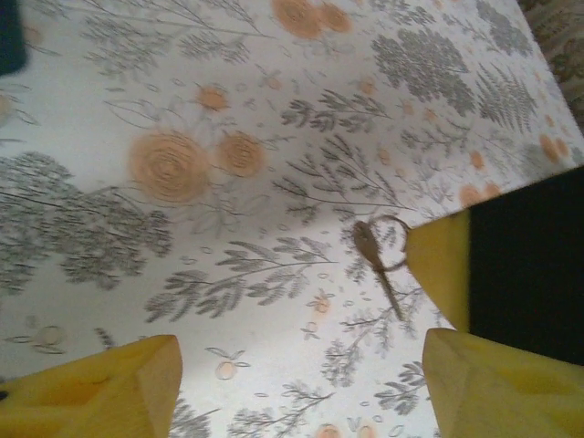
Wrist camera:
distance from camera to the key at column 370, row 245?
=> Roughly 9.3 in.
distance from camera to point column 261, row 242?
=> Roughly 7.8 in.
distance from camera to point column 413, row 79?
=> Roughly 13.1 in.
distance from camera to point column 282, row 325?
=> Roughly 7.4 in.
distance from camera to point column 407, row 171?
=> Roughly 11.1 in.
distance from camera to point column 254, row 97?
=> Roughly 8.9 in.
